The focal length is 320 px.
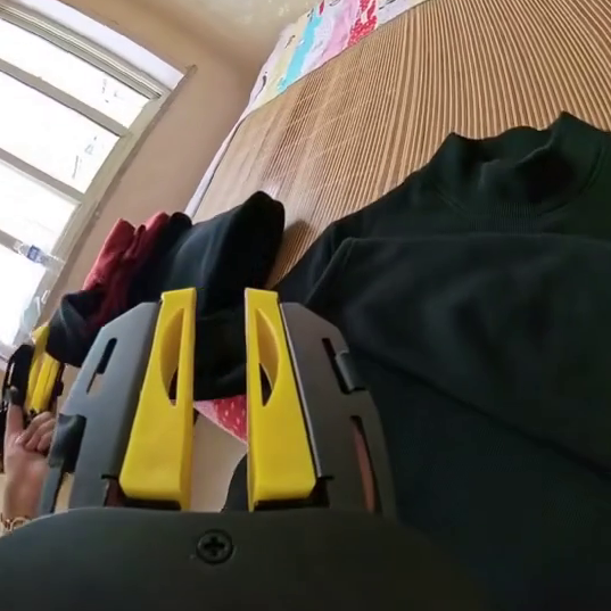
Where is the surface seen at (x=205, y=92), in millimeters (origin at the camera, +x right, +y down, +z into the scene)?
(-475, -1162, 1448)

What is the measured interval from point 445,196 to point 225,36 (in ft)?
5.946

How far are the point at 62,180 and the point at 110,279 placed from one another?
1.173 metres

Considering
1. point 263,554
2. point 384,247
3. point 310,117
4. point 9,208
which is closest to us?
point 263,554

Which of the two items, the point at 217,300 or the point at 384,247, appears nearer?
the point at 384,247

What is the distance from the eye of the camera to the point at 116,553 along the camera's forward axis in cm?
3.7

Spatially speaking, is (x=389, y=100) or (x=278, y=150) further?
(x=278, y=150)

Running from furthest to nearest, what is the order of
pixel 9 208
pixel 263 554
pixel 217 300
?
pixel 9 208 → pixel 217 300 → pixel 263 554

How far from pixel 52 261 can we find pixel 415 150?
4.713 feet

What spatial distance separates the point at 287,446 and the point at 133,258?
589 mm

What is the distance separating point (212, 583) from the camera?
38 millimetres

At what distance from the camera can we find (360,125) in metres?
0.492

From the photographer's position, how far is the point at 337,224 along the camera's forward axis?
37.3 cm

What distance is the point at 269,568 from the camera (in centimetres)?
4.2

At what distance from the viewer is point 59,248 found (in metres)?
1.136

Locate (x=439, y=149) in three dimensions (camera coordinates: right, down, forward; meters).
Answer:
(0.152, -0.160, 0.313)

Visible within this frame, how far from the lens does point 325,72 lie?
0.696 metres

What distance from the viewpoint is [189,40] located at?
4.452 ft

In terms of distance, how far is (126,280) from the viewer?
52.9 centimetres

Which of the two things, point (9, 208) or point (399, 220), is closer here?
point (399, 220)

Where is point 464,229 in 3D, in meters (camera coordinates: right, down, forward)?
(0.142, -0.063, 0.265)

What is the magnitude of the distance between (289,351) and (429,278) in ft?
0.643

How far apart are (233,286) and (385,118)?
0.350m
